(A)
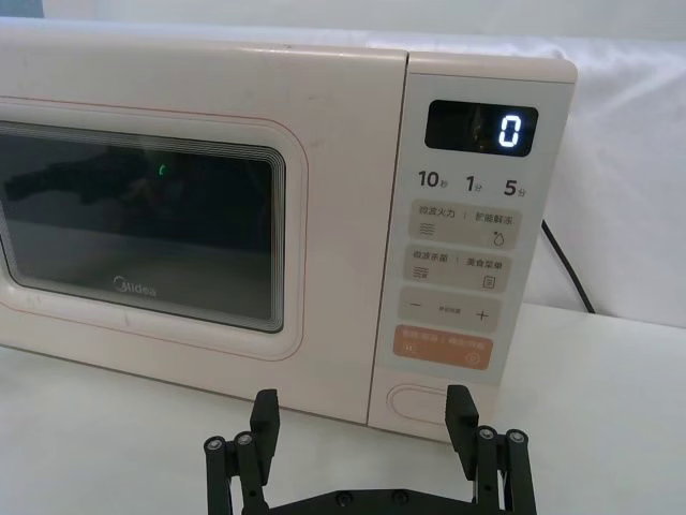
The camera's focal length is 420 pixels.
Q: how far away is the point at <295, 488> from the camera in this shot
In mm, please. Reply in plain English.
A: The point at <295, 488> appears at a camera distance of 265 mm.
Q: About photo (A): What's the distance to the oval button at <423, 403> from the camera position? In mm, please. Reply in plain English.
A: The distance from the camera to the oval button at <423, 403> comes out to 280 mm.
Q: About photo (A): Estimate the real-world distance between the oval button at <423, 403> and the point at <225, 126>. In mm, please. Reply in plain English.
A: A string stretched from the oval button at <423, 403> to the point at <225, 126> would measure 213 mm.
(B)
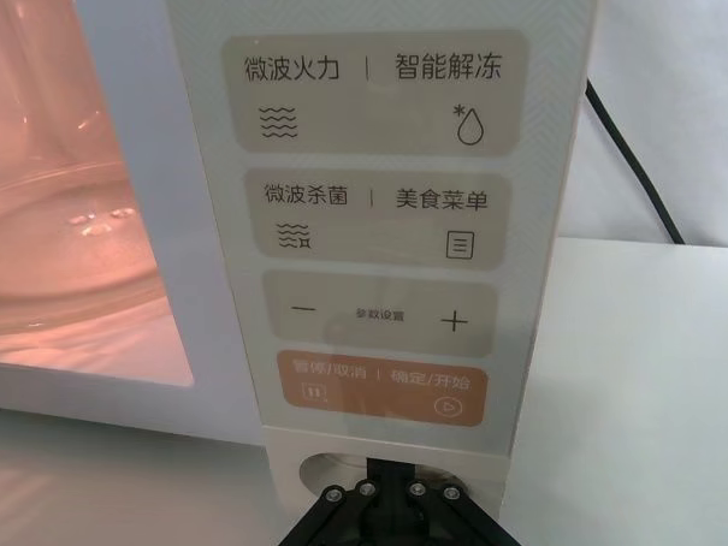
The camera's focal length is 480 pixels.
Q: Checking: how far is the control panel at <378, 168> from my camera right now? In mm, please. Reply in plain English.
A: Looking through the camera, the control panel at <378, 168> is about 101 mm away.
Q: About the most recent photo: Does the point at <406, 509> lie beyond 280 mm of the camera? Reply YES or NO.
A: NO
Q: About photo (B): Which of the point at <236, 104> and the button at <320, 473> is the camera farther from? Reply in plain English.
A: Of the point at <236, 104> and the button at <320, 473>, the one sitting further away is the button at <320, 473>.
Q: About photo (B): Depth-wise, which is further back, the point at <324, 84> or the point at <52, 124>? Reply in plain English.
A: Out of the point at <324, 84> and the point at <52, 124>, the one further from the camera is the point at <52, 124>.
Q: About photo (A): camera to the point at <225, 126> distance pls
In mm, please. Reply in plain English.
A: Seen from the camera, the point at <225, 126> lies at a depth of 242 mm.
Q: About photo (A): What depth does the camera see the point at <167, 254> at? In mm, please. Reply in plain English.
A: The z-distance from the camera to the point at <167, 254> is 290 mm.
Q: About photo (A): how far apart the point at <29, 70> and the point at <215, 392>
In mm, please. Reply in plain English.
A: The point at <215, 392> lies at a distance from the point at <29, 70> of about 252 mm.
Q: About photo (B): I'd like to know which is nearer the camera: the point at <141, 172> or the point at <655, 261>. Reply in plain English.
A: Comparing the point at <141, 172> and the point at <655, 261>, the smaller distance from the camera belongs to the point at <141, 172>.
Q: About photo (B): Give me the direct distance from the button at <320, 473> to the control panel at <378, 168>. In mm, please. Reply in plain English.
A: Taking depth into account, the button at <320, 473> and the control panel at <378, 168> are 120 mm apart.
